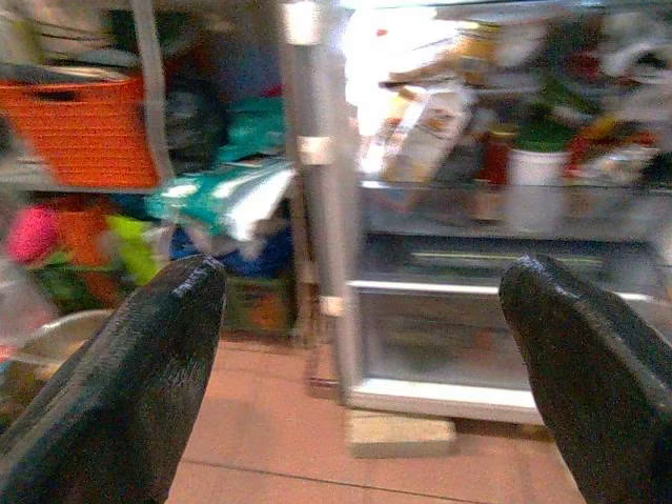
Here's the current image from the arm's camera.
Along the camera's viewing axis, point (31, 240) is 0.91 meters out.
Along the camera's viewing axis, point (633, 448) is 0.06 meters out.
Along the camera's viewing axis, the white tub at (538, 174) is 0.62 meters out.
